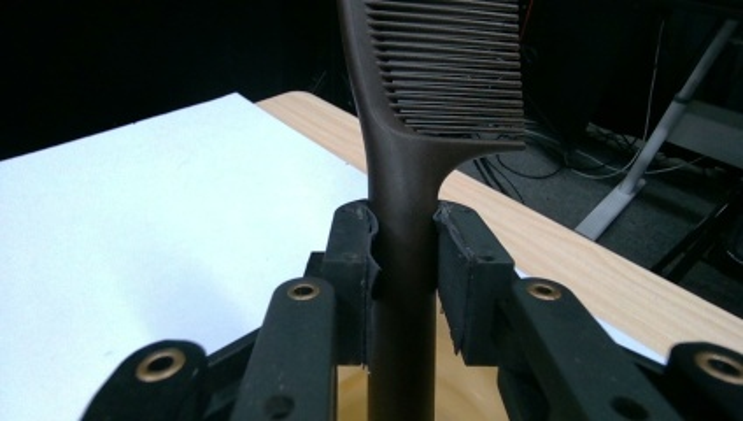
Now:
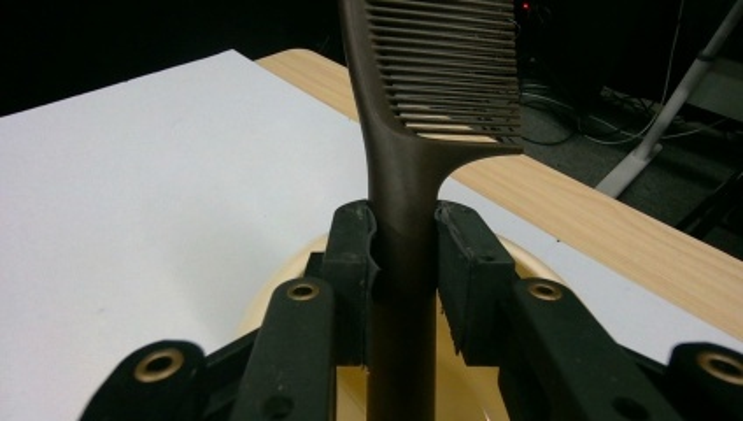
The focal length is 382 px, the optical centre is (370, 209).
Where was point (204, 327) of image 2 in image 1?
hidden
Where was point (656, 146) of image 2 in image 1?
[640, 181]
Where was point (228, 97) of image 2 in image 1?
[231, 140]
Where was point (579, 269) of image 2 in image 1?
hidden
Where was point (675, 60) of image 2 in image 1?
[654, 100]
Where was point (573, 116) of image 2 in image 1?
[561, 151]
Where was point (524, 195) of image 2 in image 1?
[511, 239]
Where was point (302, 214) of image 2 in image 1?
[301, 258]
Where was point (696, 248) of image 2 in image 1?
[672, 291]
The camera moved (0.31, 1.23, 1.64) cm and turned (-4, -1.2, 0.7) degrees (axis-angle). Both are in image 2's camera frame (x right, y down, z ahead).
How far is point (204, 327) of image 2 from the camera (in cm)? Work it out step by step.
In image 1: hidden, so can't triangulate
Depth ~ 19.7 cm
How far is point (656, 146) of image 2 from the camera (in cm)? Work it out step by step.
In image 1: (640, 181)
Lens distortion: small
With the camera's turn undone = (640, 181) rotated by (4, 1.2, -0.7) degrees = (654, 150)
Parallax in y = 150 - 146 = 4 px, too small to triangulate
Depth ~ 135.5 cm
